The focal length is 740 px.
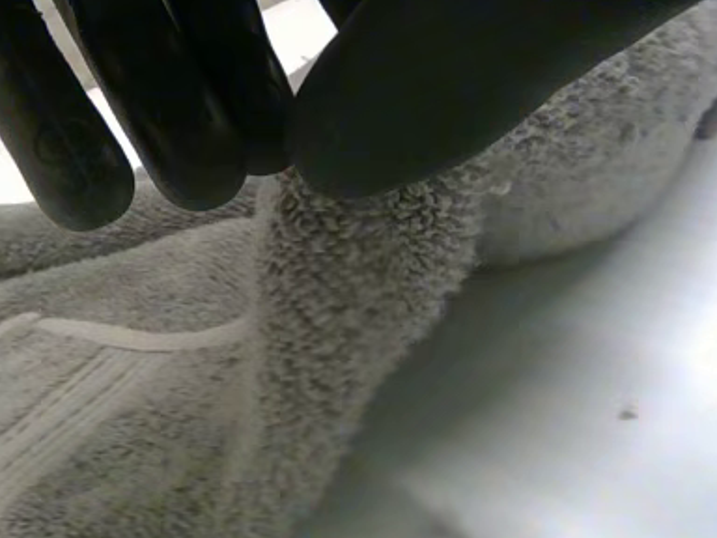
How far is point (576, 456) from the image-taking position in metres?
0.263

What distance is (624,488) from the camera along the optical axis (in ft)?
0.822

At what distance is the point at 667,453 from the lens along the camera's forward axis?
25.9cm

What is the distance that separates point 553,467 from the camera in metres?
0.261

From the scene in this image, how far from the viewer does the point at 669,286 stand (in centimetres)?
32.3
